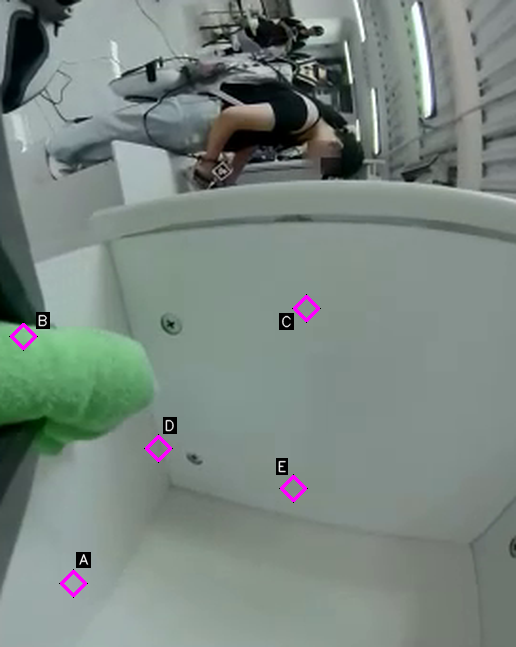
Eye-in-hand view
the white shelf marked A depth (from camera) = 11.6 centimeters
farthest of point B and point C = point C
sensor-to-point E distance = 22.2 centimeters
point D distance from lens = 23.4 centimeters
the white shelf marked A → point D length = 13.5 centimeters
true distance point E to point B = 23.1 centimeters
